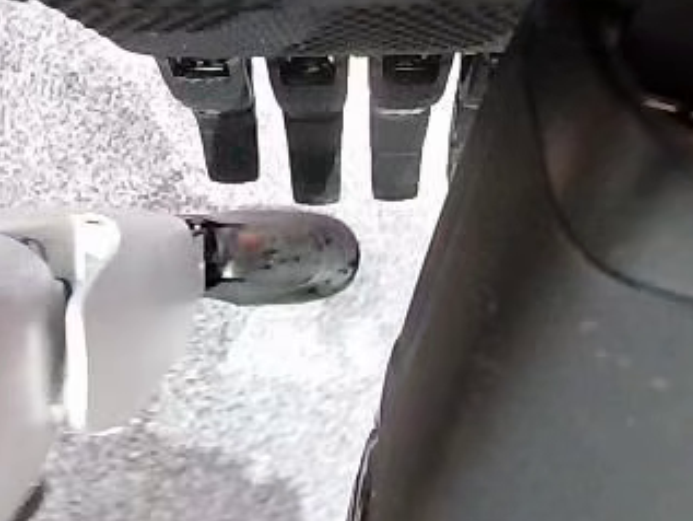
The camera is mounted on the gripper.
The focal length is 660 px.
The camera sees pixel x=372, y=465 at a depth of 9.0 cm.
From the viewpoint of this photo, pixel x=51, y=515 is 48.3 cm away.
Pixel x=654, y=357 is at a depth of 5.7 cm.
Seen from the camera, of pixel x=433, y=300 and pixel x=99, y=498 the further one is pixel x=99, y=498.
